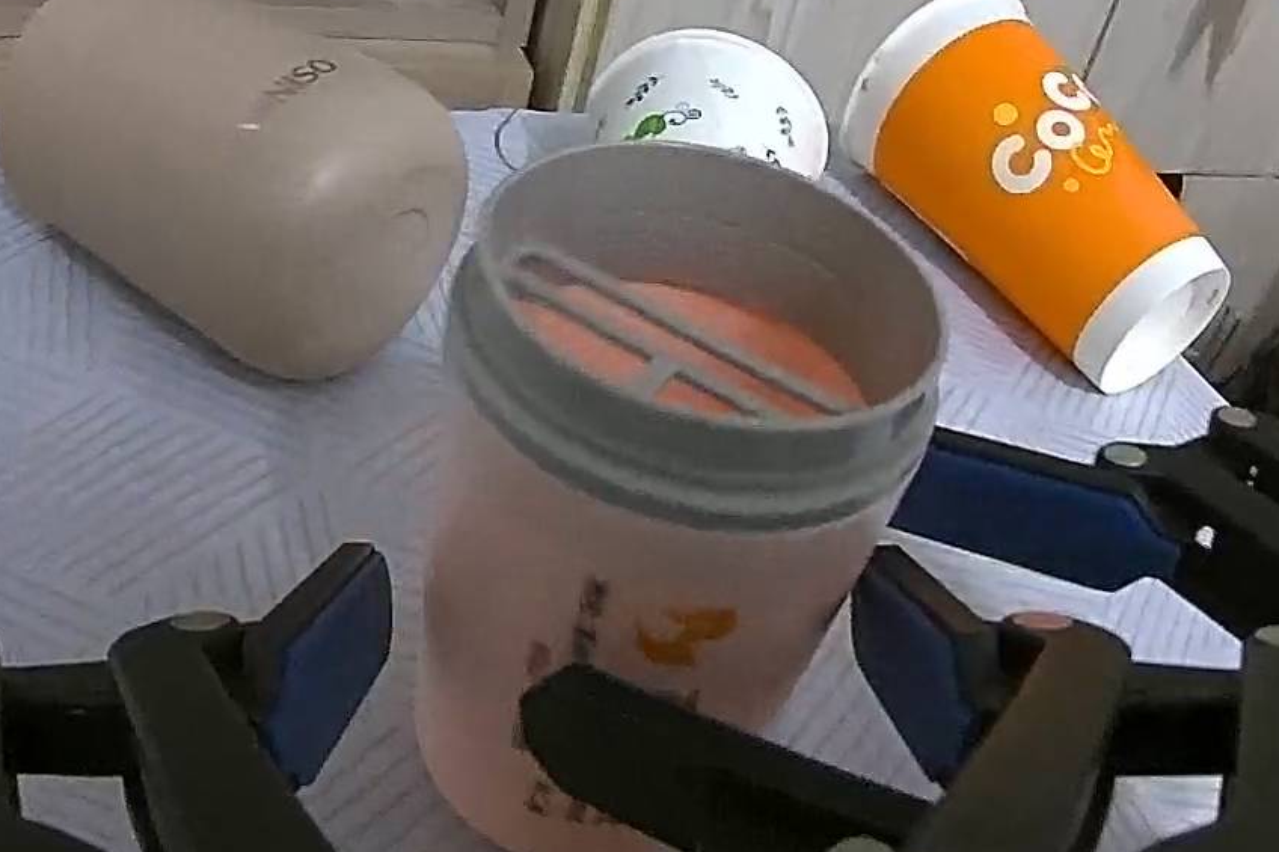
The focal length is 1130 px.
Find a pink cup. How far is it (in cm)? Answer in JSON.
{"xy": [673, 490], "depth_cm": 11.4}
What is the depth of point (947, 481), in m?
0.16
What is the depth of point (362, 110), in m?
0.23
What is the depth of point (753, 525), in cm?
11.5
